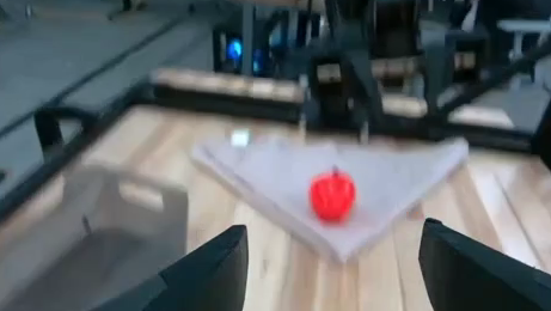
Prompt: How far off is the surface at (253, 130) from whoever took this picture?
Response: 66cm

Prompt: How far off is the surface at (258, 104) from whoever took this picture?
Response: 72cm

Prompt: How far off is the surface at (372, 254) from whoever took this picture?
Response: 43cm

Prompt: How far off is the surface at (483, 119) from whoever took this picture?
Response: 72cm

